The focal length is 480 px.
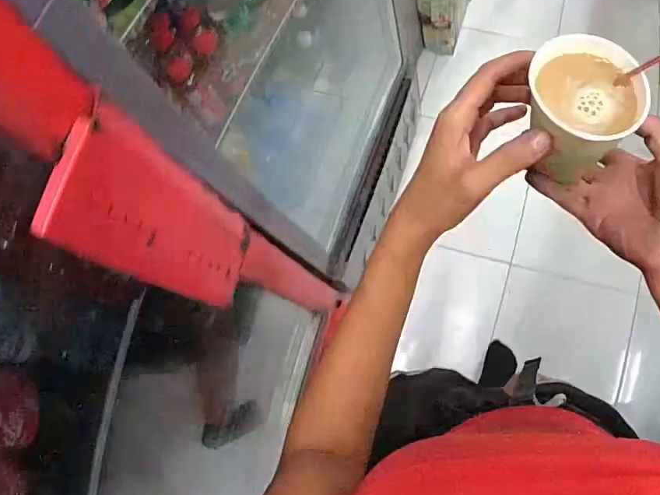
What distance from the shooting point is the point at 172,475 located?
1316 millimetres

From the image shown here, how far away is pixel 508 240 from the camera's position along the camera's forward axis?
4.400ft

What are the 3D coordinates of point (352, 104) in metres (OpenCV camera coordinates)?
(0.048, -0.335, 1.099)

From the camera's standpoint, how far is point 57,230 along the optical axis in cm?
24.4

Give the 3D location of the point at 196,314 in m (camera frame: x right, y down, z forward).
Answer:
(-0.347, 0.174, 1.192)

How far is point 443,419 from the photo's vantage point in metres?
0.445

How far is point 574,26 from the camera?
60.18 inches

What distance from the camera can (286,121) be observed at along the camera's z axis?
0.956m

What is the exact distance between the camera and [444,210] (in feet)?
0.960

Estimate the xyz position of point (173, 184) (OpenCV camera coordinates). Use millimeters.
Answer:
(-122, -44, 352)

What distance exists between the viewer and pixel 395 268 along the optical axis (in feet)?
1.057

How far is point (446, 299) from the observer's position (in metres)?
1.395
